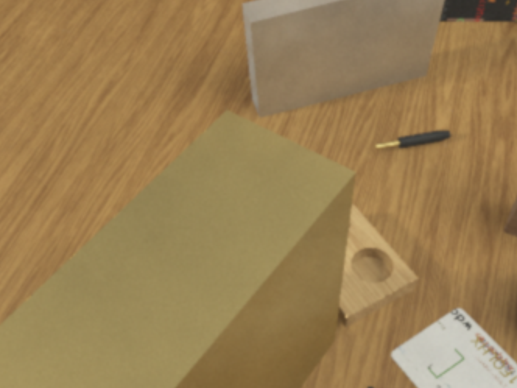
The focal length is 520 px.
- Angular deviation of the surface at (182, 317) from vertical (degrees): 90
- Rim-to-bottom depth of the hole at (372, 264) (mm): 12
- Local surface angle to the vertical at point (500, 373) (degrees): 90
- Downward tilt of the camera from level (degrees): 52
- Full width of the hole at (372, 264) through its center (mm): 26
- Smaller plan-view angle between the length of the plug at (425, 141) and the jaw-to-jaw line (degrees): 8
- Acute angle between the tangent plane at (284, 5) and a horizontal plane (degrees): 1
